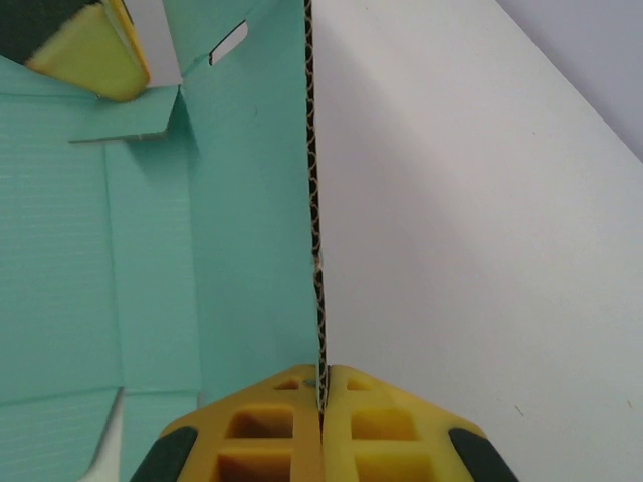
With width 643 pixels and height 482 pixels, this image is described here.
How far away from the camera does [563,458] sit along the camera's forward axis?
25.2cm

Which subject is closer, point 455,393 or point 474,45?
point 455,393

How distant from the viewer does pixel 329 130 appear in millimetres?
296

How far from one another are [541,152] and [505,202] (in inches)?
3.24

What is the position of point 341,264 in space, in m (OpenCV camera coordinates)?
(0.011, 0.016, 0.257)

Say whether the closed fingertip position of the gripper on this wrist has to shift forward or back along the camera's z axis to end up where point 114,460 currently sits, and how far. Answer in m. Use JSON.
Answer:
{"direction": "forward", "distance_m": 0.067}

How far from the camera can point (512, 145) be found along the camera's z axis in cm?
35.5

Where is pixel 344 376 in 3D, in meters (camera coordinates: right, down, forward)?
(0.004, 0.029, 0.084)

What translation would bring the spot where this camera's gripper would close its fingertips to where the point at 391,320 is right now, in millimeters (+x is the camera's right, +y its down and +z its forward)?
(42, 16, 159)

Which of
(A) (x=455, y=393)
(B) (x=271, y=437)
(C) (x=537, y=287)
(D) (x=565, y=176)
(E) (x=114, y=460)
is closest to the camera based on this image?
(B) (x=271, y=437)

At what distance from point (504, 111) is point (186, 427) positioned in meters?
0.39

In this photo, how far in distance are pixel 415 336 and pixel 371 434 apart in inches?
7.45

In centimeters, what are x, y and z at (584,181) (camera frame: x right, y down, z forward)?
(24.5, -5.6, 36.6)

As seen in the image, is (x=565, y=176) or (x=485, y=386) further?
(x=565, y=176)

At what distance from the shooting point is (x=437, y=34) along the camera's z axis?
0.39 m

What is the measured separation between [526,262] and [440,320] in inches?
3.87

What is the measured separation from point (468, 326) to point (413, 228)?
0.08 metres

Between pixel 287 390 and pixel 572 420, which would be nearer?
pixel 287 390

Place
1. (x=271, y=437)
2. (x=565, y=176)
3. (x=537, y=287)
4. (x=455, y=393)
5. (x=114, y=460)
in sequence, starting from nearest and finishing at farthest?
1. (x=271, y=437)
2. (x=114, y=460)
3. (x=455, y=393)
4. (x=537, y=287)
5. (x=565, y=176)

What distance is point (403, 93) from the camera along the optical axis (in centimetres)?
33.7

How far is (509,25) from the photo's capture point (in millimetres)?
431

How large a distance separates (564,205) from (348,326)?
23.8 centimetres

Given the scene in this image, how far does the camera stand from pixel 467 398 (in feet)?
0.81

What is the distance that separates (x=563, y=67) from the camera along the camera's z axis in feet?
1.42

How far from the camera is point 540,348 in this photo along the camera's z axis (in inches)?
10.97

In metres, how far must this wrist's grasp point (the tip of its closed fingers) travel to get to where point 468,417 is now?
0.19

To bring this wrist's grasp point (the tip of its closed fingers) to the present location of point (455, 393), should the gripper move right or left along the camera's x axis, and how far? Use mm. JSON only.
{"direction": "right", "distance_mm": 82}
